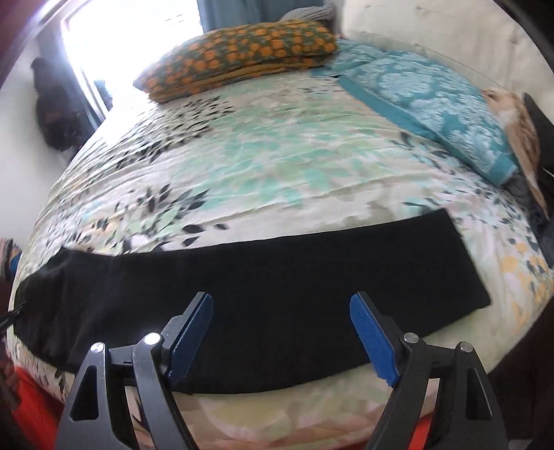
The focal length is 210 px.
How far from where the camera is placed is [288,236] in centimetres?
25.2

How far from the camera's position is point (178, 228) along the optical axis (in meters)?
0.298

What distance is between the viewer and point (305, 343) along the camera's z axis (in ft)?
0.590

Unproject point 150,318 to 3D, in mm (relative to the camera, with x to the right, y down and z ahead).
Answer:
(-157, 96, 209)

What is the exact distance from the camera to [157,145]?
1.661 ft

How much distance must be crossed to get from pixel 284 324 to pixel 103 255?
1.008ft

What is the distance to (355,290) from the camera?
0.653 ft

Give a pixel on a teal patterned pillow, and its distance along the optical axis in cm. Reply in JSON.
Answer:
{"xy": [433, 107], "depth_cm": 30.3}

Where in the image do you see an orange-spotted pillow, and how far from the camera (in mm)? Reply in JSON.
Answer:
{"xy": [239, 59], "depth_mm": 661}

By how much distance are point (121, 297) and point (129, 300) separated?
0.061ft

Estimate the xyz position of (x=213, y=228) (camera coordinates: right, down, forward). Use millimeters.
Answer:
(-94, -14, 288)

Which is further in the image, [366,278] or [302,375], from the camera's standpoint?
[366,278]

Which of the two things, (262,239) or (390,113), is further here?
(390,113)

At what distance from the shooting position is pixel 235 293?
0.219 m

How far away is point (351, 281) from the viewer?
20.7 cm

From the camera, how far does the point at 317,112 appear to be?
0.473 metres

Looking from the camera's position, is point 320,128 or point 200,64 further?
point 200,64

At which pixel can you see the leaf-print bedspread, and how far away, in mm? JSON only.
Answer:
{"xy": [263, 152], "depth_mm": 386}

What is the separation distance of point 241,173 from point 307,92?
44.1 cm

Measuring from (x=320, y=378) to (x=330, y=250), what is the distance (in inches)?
5.29
